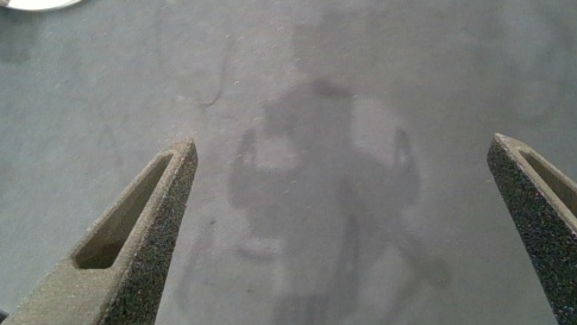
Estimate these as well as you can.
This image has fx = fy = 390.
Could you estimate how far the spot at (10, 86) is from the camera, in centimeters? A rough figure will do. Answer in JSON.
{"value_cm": 27}
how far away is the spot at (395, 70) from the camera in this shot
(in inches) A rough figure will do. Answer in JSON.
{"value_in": 10}
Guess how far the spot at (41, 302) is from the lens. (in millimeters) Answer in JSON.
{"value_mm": 73}
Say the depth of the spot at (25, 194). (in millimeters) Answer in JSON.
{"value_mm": 287}
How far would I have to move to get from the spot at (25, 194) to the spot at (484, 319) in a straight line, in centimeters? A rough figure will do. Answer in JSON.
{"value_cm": 35}
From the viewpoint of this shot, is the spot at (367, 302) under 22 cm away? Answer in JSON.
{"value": false}
